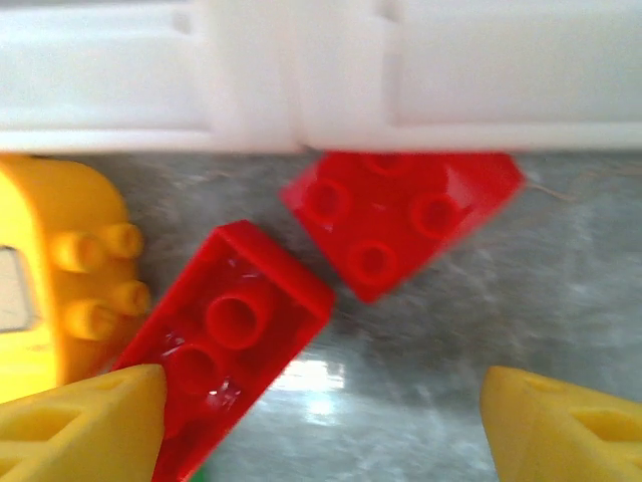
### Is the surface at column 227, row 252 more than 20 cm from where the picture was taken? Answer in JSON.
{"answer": false}

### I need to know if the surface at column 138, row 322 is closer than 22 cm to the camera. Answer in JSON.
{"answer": true}

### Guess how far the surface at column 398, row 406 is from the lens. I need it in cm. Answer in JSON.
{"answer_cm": 11.0}

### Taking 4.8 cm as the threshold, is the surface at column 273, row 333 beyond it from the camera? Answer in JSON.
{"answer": true}

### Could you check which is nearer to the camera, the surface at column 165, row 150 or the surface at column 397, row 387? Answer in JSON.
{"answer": "surface at column 165, row 150"}

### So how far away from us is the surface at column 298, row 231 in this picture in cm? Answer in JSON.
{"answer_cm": 10.6}

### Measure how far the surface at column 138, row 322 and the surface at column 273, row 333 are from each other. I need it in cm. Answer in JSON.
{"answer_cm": 4.5}

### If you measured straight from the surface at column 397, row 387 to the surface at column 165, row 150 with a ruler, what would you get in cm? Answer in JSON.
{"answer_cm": 8.5}

